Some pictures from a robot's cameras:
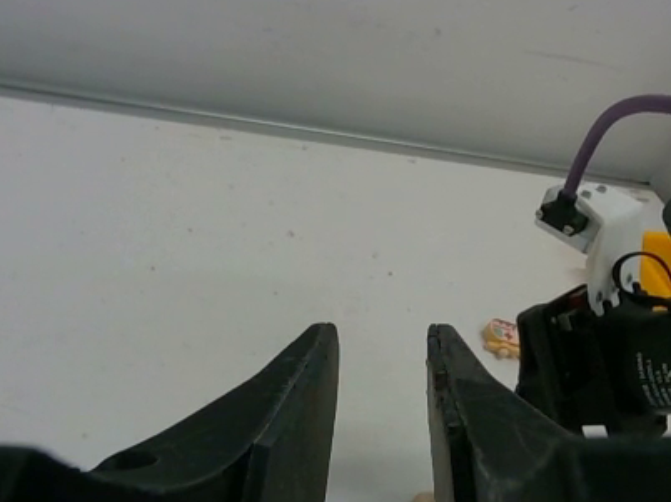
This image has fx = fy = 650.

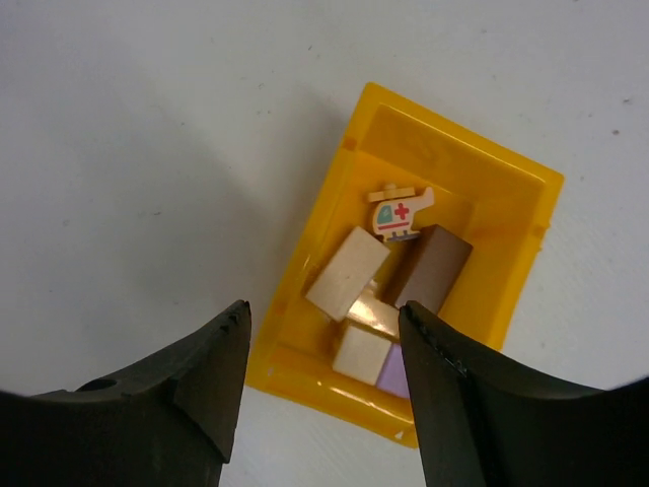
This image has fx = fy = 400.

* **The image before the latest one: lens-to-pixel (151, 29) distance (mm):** 716
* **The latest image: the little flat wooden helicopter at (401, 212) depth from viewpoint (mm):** 265
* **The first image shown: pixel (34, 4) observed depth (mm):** 677
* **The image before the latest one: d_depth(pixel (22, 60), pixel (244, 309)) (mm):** 135
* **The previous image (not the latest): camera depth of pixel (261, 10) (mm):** 722
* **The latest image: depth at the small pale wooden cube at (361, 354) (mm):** 240
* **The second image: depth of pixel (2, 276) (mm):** 247
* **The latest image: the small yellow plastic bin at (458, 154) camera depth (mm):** 224
